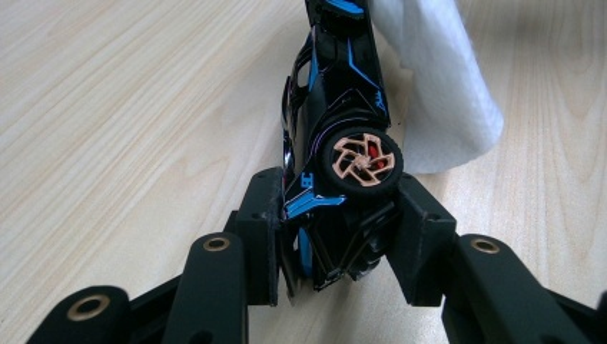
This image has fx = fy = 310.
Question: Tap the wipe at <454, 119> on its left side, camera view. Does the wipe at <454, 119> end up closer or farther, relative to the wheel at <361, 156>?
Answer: farther

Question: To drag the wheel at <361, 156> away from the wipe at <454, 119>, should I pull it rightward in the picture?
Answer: no

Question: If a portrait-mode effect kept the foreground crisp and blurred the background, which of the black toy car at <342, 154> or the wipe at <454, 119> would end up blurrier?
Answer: the wipe

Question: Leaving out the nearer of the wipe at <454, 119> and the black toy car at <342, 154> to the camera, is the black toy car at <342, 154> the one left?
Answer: no

